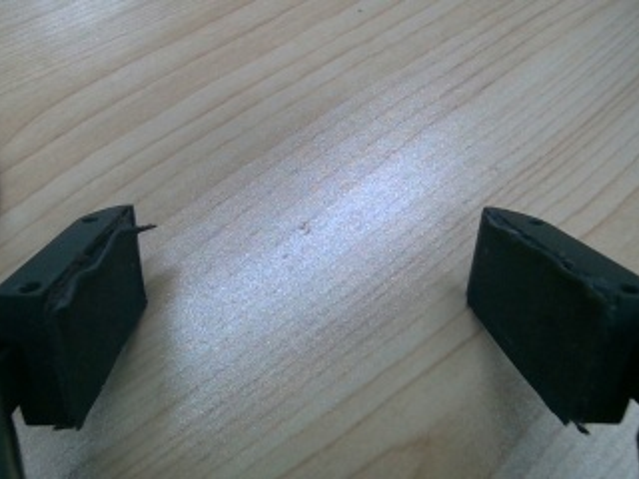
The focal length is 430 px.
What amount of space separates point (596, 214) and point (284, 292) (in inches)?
3.36

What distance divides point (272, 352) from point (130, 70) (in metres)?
0.095

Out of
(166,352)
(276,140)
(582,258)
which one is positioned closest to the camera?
(582,258)

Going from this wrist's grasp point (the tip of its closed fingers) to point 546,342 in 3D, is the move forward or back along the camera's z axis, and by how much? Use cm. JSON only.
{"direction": "back", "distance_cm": 3.7}

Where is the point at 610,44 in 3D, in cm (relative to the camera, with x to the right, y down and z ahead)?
(9.5, -6.4, 15.1)

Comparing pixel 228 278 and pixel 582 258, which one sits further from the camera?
pixel 228 278

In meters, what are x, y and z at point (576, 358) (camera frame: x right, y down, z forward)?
(0.039, 0.018, 0.070)

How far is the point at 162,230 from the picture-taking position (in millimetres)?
106

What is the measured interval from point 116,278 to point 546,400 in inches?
3.06

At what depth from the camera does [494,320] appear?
9.2 centimetres

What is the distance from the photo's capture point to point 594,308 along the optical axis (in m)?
0.066

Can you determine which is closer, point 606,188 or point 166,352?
point 166,352

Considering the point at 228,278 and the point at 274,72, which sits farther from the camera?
the point at 274,72

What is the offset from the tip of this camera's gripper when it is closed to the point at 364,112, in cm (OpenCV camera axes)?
(1.3, -4.4, 1.5)

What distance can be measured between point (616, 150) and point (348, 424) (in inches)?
4.29

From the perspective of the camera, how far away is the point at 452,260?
0.111 m

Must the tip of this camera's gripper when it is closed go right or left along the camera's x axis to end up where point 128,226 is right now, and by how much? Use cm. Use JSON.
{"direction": "left", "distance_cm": 3.6}

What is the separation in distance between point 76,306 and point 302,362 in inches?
1.97

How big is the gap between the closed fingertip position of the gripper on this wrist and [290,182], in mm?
23

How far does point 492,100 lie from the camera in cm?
13.5

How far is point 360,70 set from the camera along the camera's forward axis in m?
0.135

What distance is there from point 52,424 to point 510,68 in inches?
6.01

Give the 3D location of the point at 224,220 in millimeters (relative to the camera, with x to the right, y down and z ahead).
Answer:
(-24, -5, 109)

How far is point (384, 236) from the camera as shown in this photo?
0.112 metres

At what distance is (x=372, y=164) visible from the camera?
0.121 meters

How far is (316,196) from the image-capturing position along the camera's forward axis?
0.115 m

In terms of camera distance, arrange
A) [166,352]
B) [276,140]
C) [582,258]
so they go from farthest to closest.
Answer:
[276,140], [166,352], [582,258]
